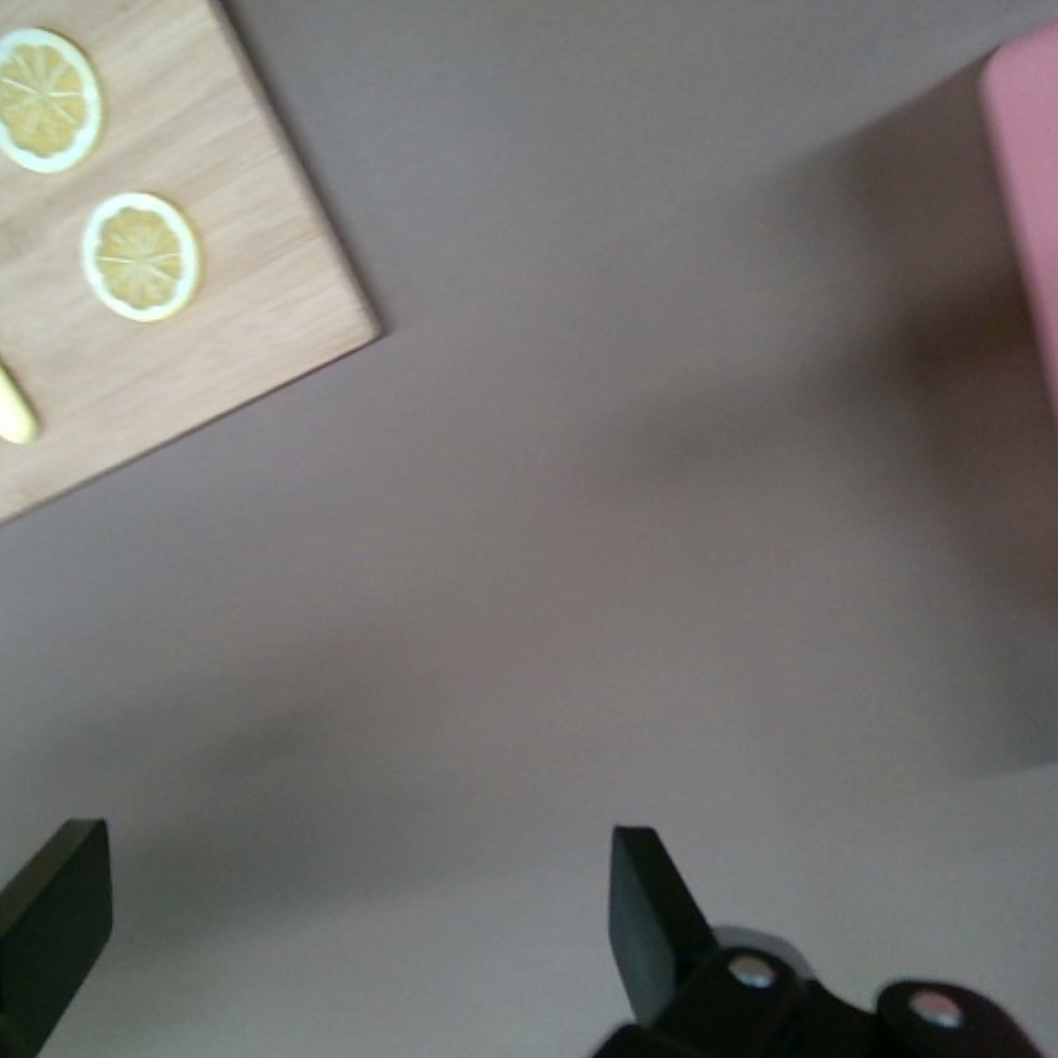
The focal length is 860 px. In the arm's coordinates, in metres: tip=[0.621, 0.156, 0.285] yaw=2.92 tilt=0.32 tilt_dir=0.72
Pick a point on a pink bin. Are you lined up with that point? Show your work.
Pink bin: pixel (1052, 87)
Going straight down, the gripper lands at: (506, 444)
Offset right in the picture ≈ 0.183 m
Offset up in the picture ≈ 0.148 m
Picture right, in the arm's axes = (cos(yaw), sin(yaw)) = (cos(2.92), sin(2.92)) = (-0.976, 0.220)
Picture up, in the arm's axes = (-sin(yaw), cos(yaw)) = (-0.220, -0.976)
Move = offset right × picture right + offset up × picture up = 0.183 × (-0.976, 0.220) + 0.148 × (-0.220, -0.976) = (-0.211, -0.104) m
Goal = tip + move = (0.621, 0.156) + (-0.211, -0.104) = (0.410, 0.052) m
Distance to move = √((-0.211)² + (-0.104)²) = 0.235 m
Lined up (within 0.02 m)? 0.235 ≥ 0.02, so no
